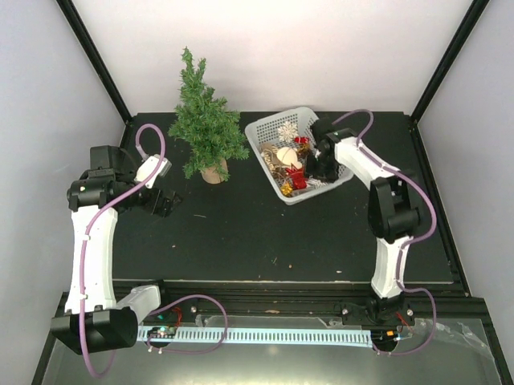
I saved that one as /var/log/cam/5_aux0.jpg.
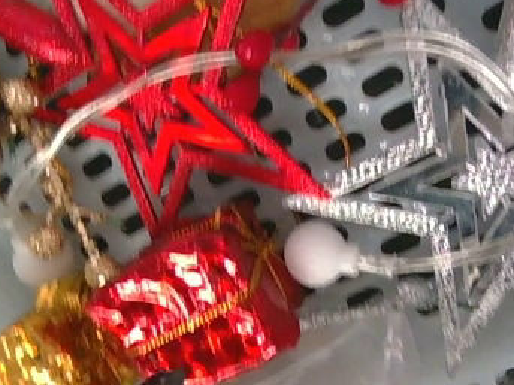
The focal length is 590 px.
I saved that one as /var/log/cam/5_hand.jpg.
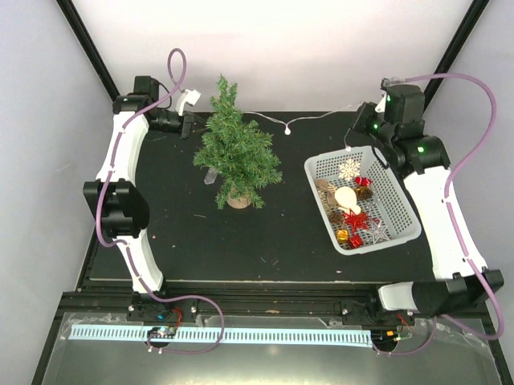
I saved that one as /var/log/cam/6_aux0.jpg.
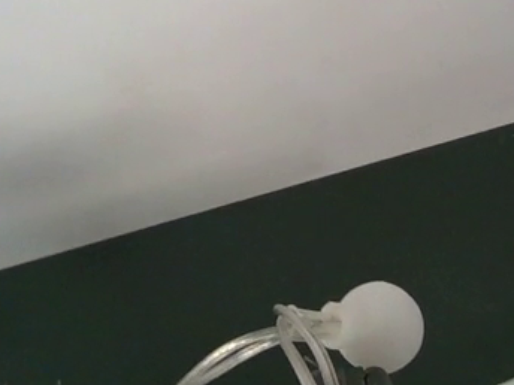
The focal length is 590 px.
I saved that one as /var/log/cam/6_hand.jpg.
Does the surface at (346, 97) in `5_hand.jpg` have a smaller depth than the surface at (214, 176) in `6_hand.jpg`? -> Yes.
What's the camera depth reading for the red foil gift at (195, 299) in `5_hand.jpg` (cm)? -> 14.1
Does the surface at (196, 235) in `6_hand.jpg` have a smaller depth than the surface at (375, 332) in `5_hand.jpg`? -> No.
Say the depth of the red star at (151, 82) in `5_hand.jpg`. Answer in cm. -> 14.2
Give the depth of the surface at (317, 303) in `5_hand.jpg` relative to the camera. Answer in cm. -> 16.7
